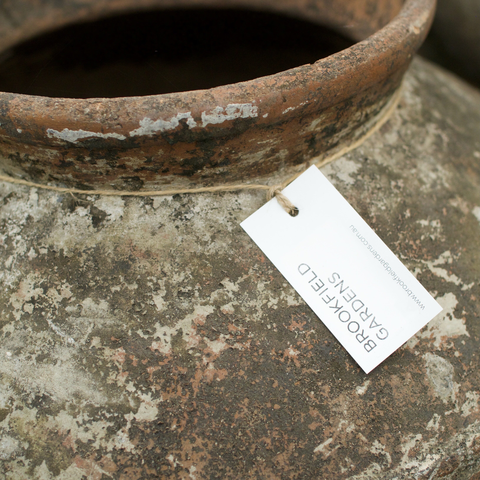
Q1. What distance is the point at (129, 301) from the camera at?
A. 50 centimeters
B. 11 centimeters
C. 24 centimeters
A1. C

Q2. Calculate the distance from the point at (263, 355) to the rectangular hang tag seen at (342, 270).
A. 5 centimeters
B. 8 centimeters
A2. A

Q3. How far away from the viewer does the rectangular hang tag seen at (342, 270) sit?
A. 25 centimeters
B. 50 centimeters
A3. A

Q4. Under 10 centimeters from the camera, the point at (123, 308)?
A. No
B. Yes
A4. A

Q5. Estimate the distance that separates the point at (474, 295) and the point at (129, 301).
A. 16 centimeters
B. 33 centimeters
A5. A

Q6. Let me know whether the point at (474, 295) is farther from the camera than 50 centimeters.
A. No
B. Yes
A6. A

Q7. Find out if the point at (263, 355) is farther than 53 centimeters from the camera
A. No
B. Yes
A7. A

